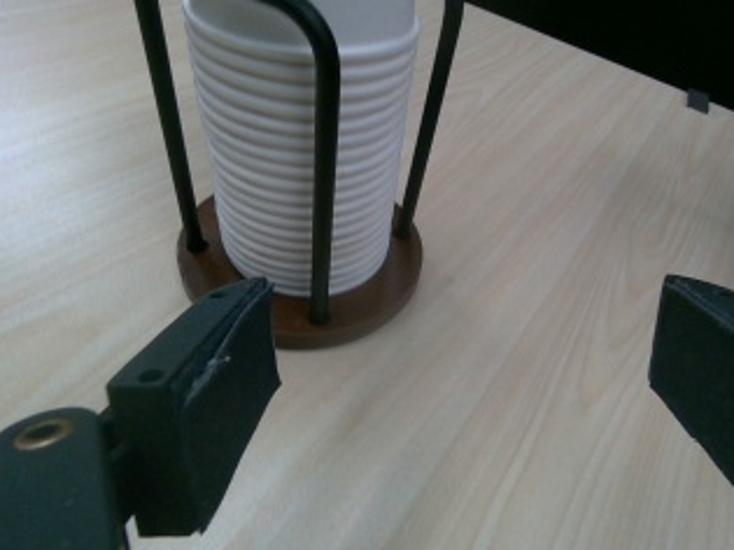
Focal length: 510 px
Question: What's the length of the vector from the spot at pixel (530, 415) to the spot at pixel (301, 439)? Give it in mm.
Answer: 88

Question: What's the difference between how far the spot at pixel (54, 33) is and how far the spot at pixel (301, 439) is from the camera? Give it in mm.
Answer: 185

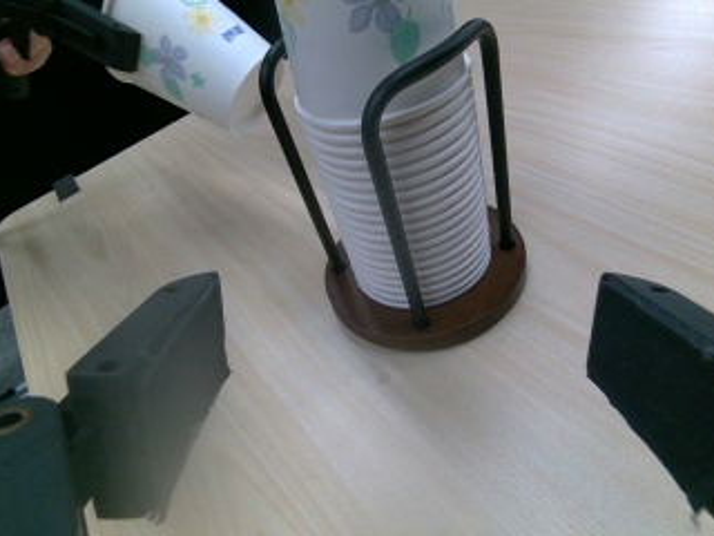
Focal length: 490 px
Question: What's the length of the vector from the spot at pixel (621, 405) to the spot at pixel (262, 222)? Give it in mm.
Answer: 283

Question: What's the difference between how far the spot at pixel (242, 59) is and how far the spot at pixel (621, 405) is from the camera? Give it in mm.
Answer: 167

